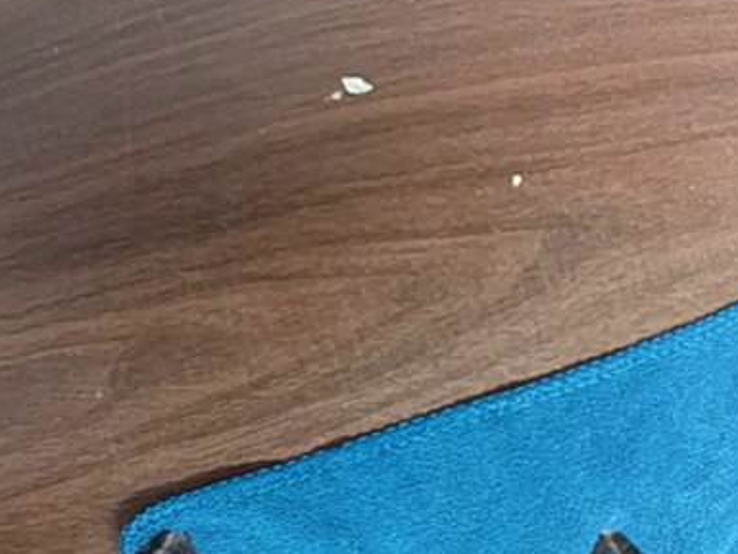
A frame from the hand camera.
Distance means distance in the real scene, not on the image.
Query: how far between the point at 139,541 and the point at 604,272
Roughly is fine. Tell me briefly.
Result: It's about 6 inches.
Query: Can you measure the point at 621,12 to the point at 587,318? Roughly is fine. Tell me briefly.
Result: Around 4 inches.
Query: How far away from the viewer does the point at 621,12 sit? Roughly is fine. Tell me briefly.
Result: Around 7 inches.
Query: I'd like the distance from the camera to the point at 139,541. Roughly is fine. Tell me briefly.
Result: Roughly 7 inches from the viewpoint.
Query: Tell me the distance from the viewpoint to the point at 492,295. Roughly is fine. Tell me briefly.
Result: Its depth is about 7 inches.
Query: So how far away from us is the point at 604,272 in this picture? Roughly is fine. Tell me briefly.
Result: About 7 inches from the camera.
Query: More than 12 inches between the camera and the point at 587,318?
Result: no
